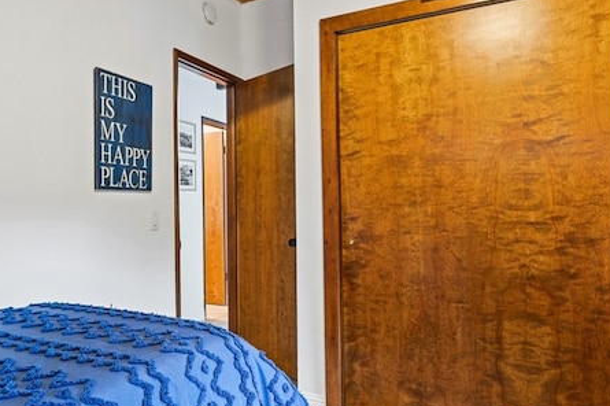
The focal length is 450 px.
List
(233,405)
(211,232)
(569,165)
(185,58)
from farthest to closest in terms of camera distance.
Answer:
(211,232)
(185,58)
(569,165)
(233,405)

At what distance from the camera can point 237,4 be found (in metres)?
3.22

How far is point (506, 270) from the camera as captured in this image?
2000 mm

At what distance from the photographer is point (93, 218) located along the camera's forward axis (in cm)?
208

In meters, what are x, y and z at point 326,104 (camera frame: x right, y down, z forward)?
(0.11, -0.50, 2.31)

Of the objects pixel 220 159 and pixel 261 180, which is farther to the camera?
pixel 220 159

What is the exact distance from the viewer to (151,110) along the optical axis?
95.2 inches

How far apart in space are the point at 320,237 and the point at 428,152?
682 mm

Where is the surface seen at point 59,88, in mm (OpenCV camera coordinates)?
(-1091, -508, 1925)

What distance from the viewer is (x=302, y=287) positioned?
239 centimetres

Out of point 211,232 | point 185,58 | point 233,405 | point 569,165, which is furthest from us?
point 211,232

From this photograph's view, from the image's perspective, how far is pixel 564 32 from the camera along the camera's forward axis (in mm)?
1911

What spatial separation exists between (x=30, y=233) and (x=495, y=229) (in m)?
1.98

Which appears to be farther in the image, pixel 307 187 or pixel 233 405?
pixel 307 187

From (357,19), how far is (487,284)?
1.40 meters

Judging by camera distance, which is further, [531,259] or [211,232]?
[211,232]

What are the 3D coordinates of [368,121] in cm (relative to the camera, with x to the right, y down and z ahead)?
(31, -40, 225)

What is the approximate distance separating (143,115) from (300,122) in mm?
847

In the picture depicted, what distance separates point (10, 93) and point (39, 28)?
0.34 metres

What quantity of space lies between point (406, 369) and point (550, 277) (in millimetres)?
761

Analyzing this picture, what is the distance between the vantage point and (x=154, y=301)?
2443 millimetres

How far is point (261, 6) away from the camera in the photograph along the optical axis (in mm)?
3216

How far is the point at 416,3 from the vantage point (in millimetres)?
2134
